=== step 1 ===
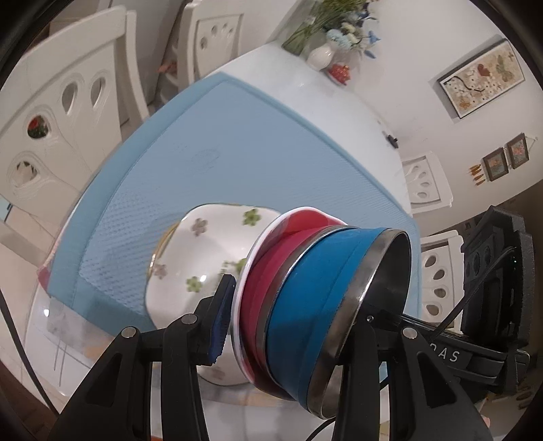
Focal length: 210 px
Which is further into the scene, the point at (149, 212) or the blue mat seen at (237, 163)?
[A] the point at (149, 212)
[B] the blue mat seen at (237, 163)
B

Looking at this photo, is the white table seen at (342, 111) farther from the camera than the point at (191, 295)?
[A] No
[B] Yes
B

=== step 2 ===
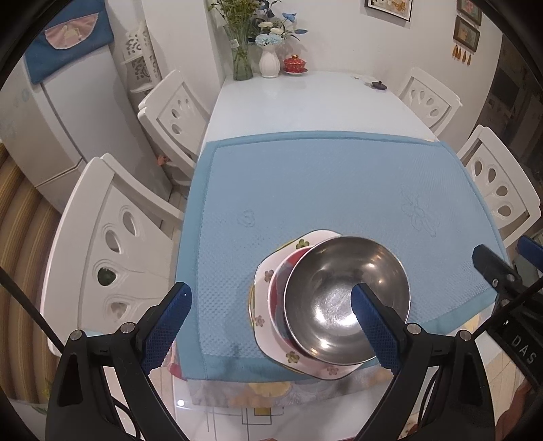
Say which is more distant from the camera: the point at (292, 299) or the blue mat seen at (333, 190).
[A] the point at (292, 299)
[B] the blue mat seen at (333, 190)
B

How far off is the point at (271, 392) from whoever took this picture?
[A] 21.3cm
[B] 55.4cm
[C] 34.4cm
A

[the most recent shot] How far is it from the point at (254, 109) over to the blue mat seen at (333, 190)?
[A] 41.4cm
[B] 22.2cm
A

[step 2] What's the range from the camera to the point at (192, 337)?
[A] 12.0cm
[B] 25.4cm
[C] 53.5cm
B

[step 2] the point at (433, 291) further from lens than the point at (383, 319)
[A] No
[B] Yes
B

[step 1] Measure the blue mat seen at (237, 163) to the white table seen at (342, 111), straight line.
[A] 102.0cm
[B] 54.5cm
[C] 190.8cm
B

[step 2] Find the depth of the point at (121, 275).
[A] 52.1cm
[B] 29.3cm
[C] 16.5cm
B

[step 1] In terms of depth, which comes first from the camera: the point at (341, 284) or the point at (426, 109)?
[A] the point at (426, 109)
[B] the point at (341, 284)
B

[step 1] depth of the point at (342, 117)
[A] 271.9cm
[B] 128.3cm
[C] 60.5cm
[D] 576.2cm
C

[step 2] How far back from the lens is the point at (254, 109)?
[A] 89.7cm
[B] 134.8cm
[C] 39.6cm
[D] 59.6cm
D

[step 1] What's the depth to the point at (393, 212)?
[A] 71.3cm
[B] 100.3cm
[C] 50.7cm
C

